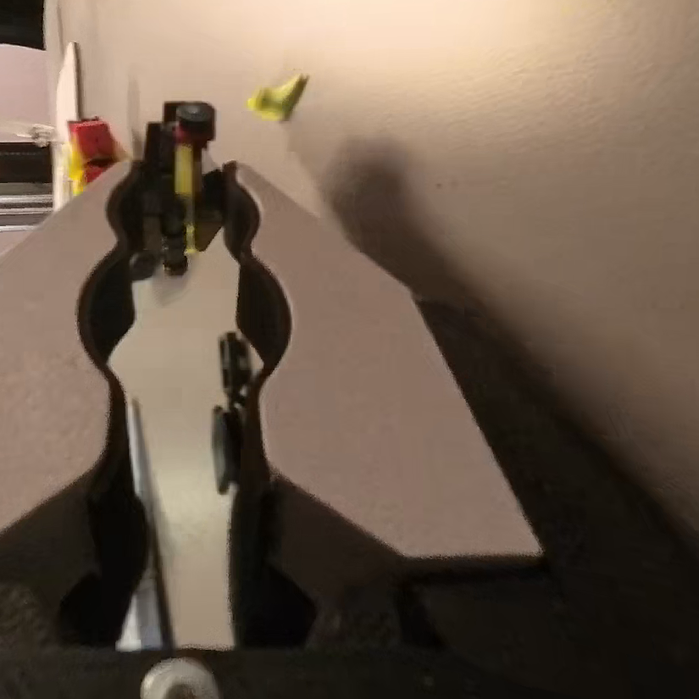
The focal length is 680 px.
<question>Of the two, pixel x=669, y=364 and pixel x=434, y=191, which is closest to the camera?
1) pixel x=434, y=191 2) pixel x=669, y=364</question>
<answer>2</answer>
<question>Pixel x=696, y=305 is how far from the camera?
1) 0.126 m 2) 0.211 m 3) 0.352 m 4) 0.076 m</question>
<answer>4</answer>
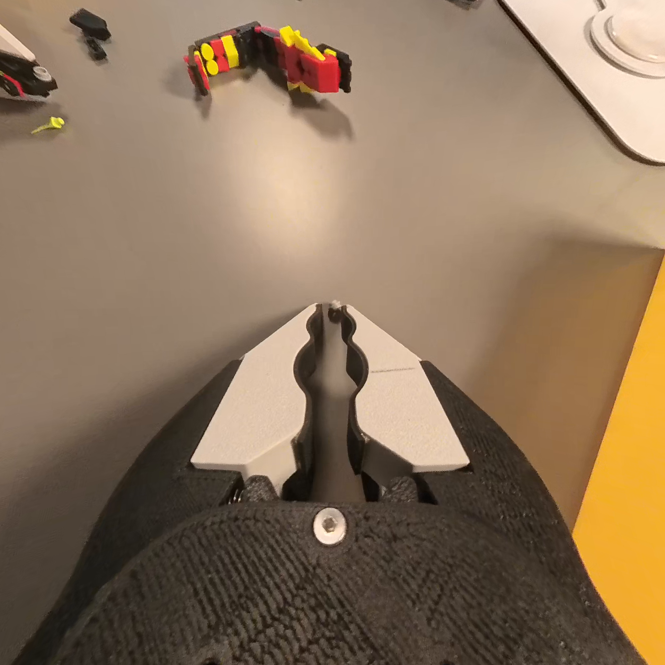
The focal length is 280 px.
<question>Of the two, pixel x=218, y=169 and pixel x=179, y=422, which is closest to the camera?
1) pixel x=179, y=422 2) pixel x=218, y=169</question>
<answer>1</answer>
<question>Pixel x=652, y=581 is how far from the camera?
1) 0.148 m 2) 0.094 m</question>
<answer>2</answer>
